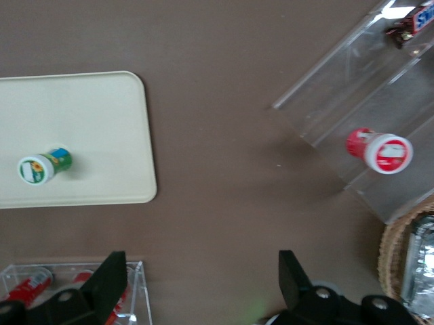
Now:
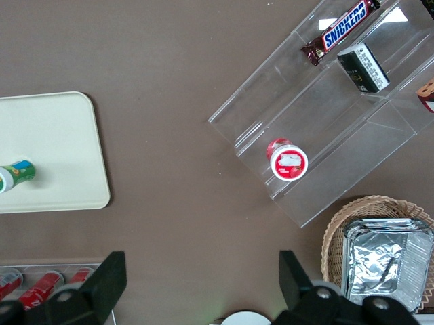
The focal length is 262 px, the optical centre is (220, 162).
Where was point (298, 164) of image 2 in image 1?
[401, 155]
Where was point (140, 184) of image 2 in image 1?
[190, 176]
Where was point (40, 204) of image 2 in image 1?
[75, 197]
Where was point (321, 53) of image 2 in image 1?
[408, 35]
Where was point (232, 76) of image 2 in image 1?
[302, 59]
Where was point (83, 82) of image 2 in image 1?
[134, 60]
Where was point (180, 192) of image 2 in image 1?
[234, 185]
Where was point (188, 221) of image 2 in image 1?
[240, 217]
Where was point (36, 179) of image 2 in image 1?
[72, 169]
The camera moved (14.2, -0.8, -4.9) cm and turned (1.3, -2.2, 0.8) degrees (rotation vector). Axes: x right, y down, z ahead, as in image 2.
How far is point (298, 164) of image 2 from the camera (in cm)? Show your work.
Same point in image 1: (401, 155)
Lens distortion: small
Corrected for the turn = (401, 155) rotated by (-1.3, 2.2, -0.8) degrees = (416, 158)
Disparity in x = 416 - 298 = 118 px
Pixels from centre = 416 - 220 = 196 px
Depth = (focal length * move right - pixels from centre * move ahead) / disparity = (262 * 14.2 - 196 * (-4.9)) / 118 = (3720.4 - (-960.4)) / 118 = 4680.8 / 118 = 39.7 cm
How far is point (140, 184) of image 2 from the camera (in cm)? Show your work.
Same point in image 1: (190, 176)
Lens distortion: small
Corrected for the turn = (190, 176) rotated by (-1.3, 2.2, -0.8) degrees = (200, 182)
Disparity in x = 200 - 140 = 60 px
Pixels from centre = 200 - 220 = -20 px
Depth = (focal length * move right - pixels from centre * move ahead) / disparity = (262 * 14.2 - (-20) * (-4.9)) / 60 = (3720.4 - 98) / 60 = 3622.4 / 60 = 60.4 cm
